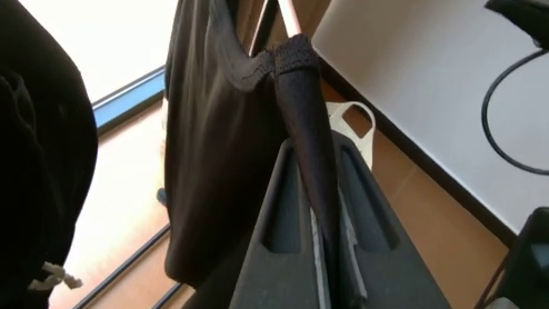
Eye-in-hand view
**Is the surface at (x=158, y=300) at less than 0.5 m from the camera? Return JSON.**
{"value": false}

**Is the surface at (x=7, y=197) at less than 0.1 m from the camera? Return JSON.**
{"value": false}

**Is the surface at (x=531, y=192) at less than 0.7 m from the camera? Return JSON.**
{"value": false}

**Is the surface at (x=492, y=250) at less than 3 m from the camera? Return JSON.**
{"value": true}

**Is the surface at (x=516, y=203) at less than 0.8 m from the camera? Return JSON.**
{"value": false}

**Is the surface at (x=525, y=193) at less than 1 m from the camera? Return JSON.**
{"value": false}

